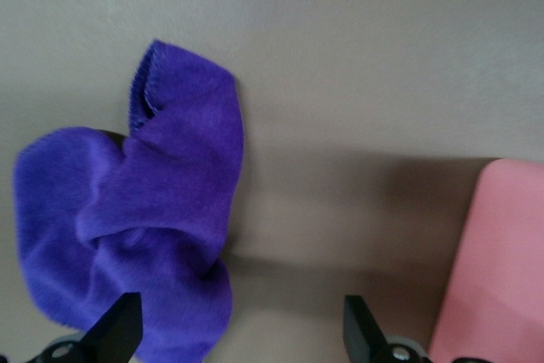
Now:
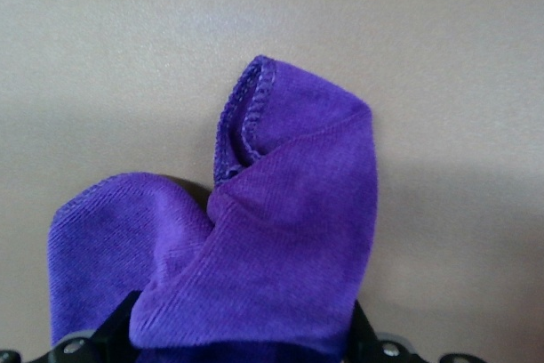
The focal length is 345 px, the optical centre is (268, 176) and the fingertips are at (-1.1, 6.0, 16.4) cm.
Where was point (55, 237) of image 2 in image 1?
[18, 172]
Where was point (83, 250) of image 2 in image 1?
[40, 182]
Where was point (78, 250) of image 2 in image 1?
[36, 182]
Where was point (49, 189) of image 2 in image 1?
[11, 139]
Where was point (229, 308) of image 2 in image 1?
[138, 205]
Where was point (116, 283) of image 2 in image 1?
[65, 207]
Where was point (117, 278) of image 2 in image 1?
[66, 203]
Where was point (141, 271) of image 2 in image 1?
[84, 199]
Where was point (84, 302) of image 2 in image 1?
[42, 221]
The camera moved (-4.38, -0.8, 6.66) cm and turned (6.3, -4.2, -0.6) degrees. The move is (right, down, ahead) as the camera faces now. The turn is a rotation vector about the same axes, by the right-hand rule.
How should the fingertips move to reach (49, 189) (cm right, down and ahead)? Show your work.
Match in image 1: (11, 139)
Lens distortion: small, but the shift is too small to rely on once the turn is undone
Estimated depth ≈ 15.9 cm
Right of the camera = (x − centre x) × depth / focal length = (49 − 268) × 15.9 / 345 = -10.1 cm
Down from the camera = (y − centre y) × depth / focal length = (189 − 176) × 15.9 / 345 = 0.6 cm
From the fingertips = (right, down, depth) − fingertips = (-10.1, 0.6, 15.9) − (-1.1, 6.0, 16.4) = (-9.0, -5.4, -0.5) cm
Between the fingers? no
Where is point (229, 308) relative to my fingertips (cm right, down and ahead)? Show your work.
Match in image 1: (138, 205)
Lens distortion: small
Corrected for the turn = (138, 205) rotated by (-6.3, 4.2, 0.6) degrees = (164, 241)
Disparity in y = 241 − 308 = -67 px
Pixels from centre = 241 − 176 = 65 px
Depth = (focal length × move down − pixels from centre × move ahead) / disparity = (345 × (-0.8) − 65 × 6.66) / (-67) = (-276 − 432.9) / (-67) = -708.9 / (-67) = 10.6 cm
Right of the camera = (x − centre x) × depth / focal length = (229 − 268) × 10.6 / 345 = -1.2 cm
Down from the camera = (y − centre y) × depth / focal length = (308 − 176) × 10.6 / 345 = 4.1 cm
From the fingertips = (right, down, depth) − fingertips = (-1.2, 4.1, 10.6) − (-1.1, 6.0, 16.4) = (-0.1, -1.9, -5.8) cm
Between the fingers? no
